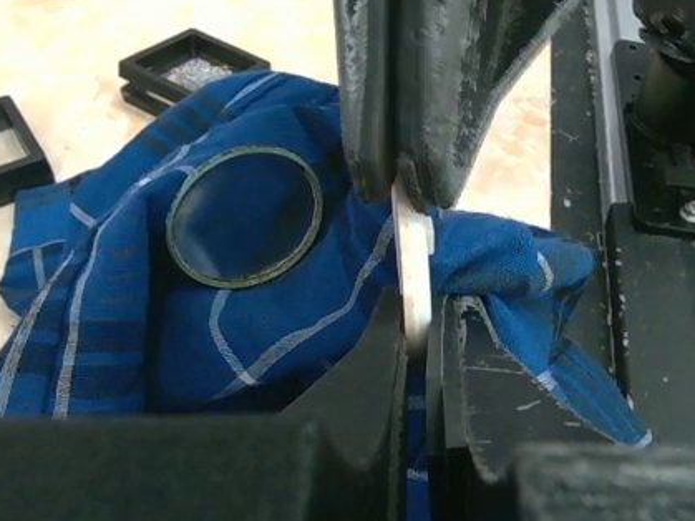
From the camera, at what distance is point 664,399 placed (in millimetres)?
352

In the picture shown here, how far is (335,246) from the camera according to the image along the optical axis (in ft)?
0.546

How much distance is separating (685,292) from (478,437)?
35.9cm

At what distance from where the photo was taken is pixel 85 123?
1.534ft

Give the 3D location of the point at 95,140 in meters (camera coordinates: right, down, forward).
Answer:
(-0.154, -0.075, 0.459)

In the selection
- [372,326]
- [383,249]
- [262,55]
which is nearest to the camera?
[372,326]

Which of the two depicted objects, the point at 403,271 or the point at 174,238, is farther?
the point at 174,238

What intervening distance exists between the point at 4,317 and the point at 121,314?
0.230m

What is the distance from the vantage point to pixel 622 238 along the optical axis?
0.418 m

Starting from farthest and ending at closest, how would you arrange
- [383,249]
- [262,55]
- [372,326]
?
[262,55], [383,249], [372,326]

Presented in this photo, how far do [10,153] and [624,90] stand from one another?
406 millimetres

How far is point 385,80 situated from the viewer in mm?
118

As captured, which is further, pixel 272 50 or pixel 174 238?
pixel 272 50

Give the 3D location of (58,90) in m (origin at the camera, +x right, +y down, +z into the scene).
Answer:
(-0.188, -0.113, 0.487)

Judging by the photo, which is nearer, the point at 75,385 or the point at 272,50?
the point at 75,385

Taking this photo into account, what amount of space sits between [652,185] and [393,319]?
0.373m

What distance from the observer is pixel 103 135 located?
0.462 metres

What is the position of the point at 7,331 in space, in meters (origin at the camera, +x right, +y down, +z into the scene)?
(-0.164, 0.033, 0.371)

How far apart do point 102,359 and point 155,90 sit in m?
0.325

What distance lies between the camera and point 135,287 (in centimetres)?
17.9

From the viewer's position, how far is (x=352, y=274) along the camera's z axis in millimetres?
162

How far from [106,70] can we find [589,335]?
14.26 inches

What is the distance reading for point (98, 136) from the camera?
460 millimetres
